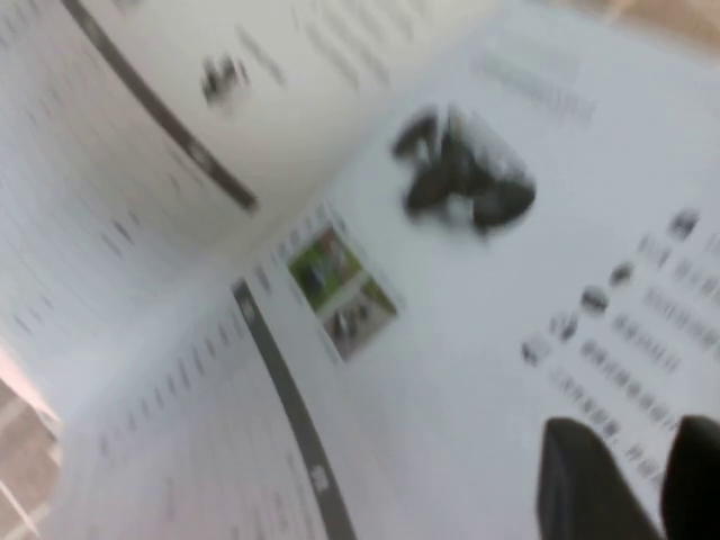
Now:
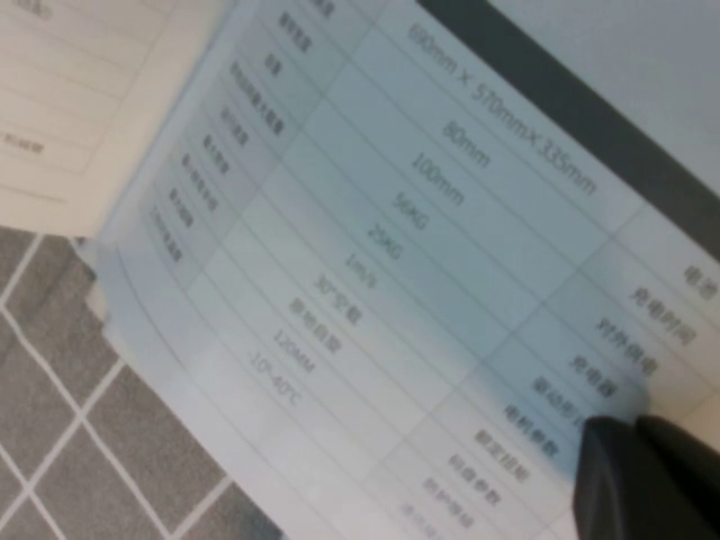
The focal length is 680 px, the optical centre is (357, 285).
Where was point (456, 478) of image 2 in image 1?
out of view
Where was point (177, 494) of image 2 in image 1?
out of view
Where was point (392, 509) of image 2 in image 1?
out of view
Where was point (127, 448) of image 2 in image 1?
out of view
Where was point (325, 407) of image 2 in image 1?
out of view
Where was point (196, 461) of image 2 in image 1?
out of view
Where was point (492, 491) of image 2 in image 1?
out of view
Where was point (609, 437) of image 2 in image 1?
on the gripper
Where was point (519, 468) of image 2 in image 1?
out of view
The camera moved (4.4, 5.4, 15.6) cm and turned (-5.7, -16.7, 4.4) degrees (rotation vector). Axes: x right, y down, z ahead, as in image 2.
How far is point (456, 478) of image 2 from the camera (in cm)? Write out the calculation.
In image 1: out of view, so can't triangulate
Estimated depth ~ 13.6 cm
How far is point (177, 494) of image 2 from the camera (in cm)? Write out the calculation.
In image 1: out of view, so can't triangulate
Estimated depth ~ 20.1 cm
